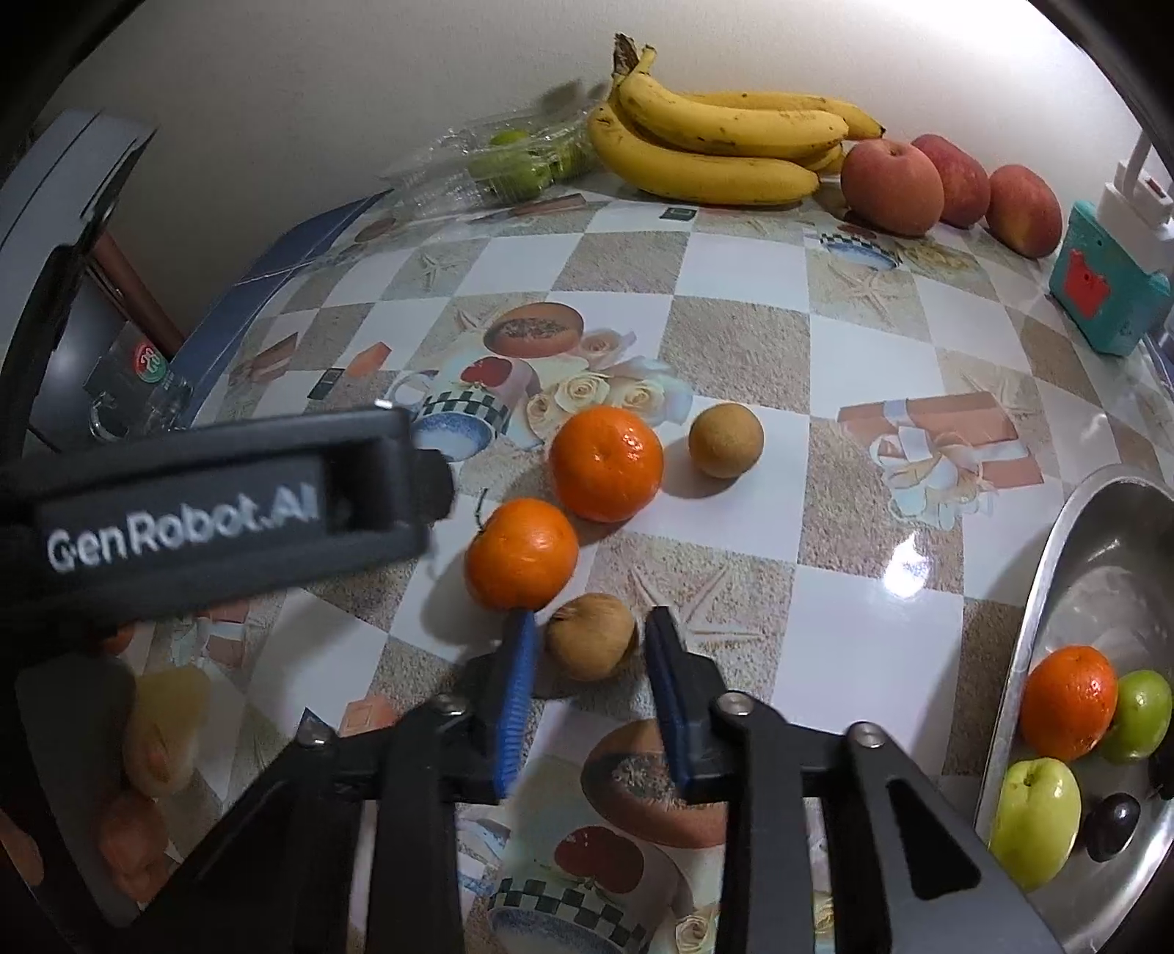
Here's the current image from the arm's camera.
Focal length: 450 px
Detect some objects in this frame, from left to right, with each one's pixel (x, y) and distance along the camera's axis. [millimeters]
clear plastic bag: [503, 159], 265 mm
brown round fruit: [538, 329], 209 mm
green fruit: [571, 160], 276 mm
brown round fruit: [588, 636], 116 mm
yellow banana bunch: [662, 171], 232 mm
brown round fruit: [726, 440], 136 mm

